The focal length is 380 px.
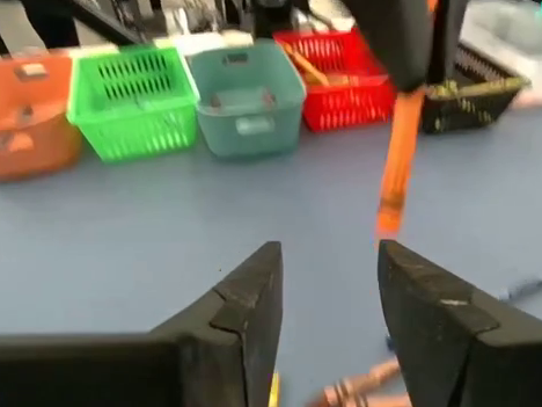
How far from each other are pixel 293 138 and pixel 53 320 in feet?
0.799

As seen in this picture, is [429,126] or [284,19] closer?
[429,126]

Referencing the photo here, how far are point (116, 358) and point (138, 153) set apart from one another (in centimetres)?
35.8

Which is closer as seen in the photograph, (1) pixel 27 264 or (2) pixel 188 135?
(1) pixel 27 264

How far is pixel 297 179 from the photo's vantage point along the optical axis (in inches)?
13.48

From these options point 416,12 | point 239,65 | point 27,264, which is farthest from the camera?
point 239,65

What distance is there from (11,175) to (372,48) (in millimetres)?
352

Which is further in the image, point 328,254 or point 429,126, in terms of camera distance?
point 429,126

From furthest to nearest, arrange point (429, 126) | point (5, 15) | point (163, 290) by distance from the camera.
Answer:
point (5, 15) → point (429, 126) → point (163, 290)

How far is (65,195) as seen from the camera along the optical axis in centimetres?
34.1

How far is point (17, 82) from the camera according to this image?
16.90 inches

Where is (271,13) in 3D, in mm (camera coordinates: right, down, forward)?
(1, -238, 467)

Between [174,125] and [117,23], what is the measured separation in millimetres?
170

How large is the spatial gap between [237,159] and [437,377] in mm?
315

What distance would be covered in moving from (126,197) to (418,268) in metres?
0.299

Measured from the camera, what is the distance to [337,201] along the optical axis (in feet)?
1.045

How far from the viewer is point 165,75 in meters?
0.457

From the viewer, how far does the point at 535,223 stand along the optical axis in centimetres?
28.7

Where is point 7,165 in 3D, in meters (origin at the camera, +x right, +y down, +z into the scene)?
(-0.231, -0.034, 0.342)

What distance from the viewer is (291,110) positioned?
13.31 inches

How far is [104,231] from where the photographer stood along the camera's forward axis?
30.6 centimetres

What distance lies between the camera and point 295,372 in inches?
8.45

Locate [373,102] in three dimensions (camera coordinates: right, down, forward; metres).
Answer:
(0.105, -0.103, 0.377)
